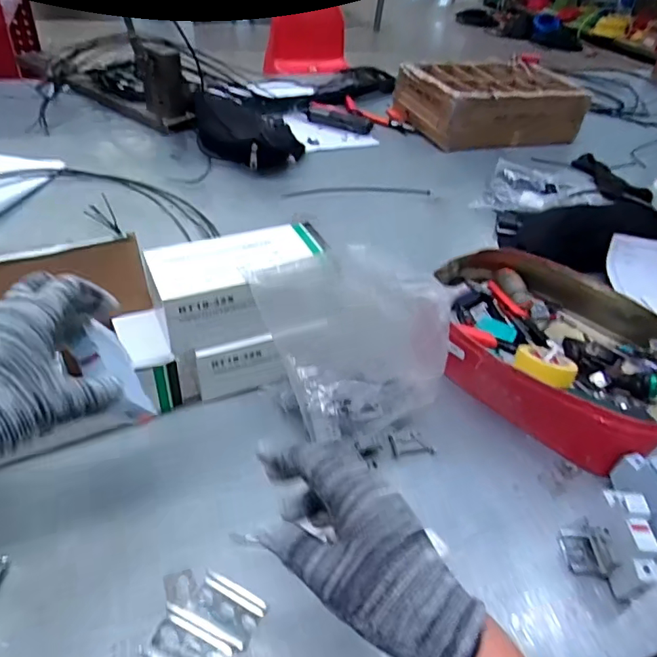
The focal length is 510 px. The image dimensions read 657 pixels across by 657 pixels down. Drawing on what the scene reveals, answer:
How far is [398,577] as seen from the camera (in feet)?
0.900

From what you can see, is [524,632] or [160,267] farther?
[160,267]

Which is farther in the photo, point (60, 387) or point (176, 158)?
point (176, 158)

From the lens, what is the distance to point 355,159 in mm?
1067

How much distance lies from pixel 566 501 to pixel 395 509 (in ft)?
0.931

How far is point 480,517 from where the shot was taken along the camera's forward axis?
1.541 feet

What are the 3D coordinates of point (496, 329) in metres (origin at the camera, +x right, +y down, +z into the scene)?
(0.210, 0.001, 0.637)

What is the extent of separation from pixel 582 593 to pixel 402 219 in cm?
65.8

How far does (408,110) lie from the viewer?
118.8cm

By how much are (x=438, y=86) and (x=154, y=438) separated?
970 mm

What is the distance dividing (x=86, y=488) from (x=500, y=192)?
84.0 cm

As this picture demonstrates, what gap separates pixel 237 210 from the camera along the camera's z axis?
2.747ft

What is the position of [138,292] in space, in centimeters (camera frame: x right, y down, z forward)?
(-20.1, -3.9, 53.8)

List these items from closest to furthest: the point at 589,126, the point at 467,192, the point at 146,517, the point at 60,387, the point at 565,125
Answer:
1. the point at 60,387
2. the point at 146,517
3. the point at 467,192
4. the point at 565,125
5. the point at 589,126

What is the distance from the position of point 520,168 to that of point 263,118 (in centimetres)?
56.9

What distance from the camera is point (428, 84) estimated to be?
3.724 ft

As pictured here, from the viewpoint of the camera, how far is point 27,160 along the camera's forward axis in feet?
2.960

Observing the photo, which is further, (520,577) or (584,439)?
(584,439)

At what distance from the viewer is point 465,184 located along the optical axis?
987 millimetres

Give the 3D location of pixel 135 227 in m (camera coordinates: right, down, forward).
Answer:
(-0.297, -0.156, 0.783)

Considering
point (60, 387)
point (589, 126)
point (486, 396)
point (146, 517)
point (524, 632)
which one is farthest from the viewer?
point (589, 126)

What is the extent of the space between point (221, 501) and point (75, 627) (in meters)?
0.141

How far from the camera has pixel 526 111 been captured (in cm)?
113.3
